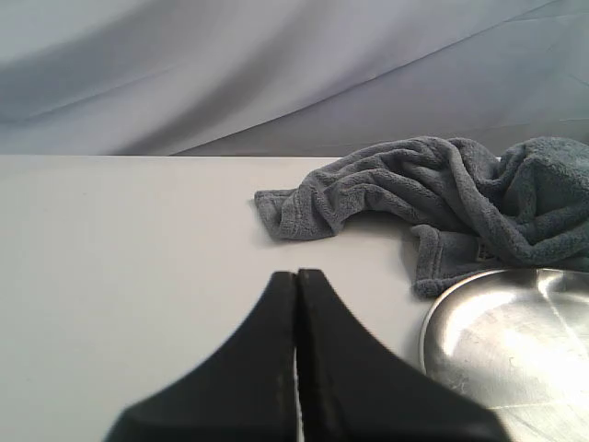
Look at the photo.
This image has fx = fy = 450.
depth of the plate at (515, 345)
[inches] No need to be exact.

Roughly 14 in

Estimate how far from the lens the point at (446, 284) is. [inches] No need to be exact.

Roughly 15 in

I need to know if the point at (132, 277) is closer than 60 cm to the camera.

Yes

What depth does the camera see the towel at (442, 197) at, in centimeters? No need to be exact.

Roughly 47 cm

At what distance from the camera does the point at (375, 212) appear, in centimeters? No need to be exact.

Roughly 55 cm

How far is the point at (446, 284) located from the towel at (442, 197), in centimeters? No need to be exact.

Roughly 11 cm

